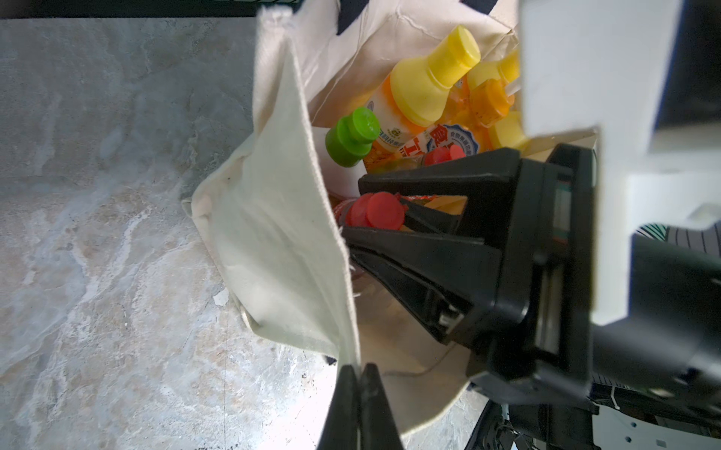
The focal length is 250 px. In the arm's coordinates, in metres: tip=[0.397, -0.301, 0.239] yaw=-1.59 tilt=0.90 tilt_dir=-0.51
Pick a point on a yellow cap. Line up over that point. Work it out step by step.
Yellow cap: pixel (454, 57)
Where the gripper would land: (259, 334)
Error right in the picture ≈ 0.085 m
Error up in the picture ≈ 0.190 m
Picture right, in the arm's axes = (cos(yaw), sin(yaw)) = (cos(-1.59), sin(-1.59)) = (-0.019, -1.000)
Picture up, in the arm's axes = (-sin(yaw), cos(yaw)) = (1.000, -0.019)
Move = error right × picture right + error up × picture up = 0.085 × (-0.019, -1.000) + 0.190 × (1.000, -0.019) = (0.188, -0.089) m
Target = tip + move = (0.397, -0.301) + (0.188, -0.089) = (0.585, -0.390) m
Distance to move = √(0.188² + (-0.089)²) = 0.208 m
Lined up to begin with (within 0.02 m)? 0.208 ≥ 0.02, so no
